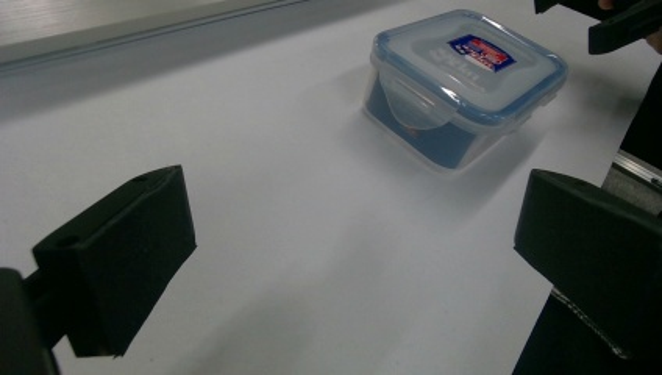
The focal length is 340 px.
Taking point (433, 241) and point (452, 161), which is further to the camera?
point (452, 161)

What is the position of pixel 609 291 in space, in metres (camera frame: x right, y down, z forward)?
(0.056, 0.021, 0.067)

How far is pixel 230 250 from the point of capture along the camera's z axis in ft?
0.498

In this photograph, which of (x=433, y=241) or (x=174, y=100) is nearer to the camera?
(x=433, y=241)

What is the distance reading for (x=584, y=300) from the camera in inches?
2.88

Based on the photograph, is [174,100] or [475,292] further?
[174,100]

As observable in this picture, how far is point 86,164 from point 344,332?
0.147 m

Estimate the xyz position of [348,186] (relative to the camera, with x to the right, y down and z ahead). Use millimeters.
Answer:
(10, -1, 190)

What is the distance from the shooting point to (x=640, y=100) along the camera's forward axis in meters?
0.336

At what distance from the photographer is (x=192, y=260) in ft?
0.479

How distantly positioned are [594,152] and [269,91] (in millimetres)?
252

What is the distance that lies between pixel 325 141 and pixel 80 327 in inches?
6.44

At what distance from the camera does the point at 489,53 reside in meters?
0.212

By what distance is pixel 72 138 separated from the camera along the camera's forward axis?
6.87 inches

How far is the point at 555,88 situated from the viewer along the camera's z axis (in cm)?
20.8

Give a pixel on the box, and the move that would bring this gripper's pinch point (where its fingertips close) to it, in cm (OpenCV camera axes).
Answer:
[467, 77], offset (6.6, -6.4, 7.7)

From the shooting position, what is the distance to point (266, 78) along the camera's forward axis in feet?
0.785
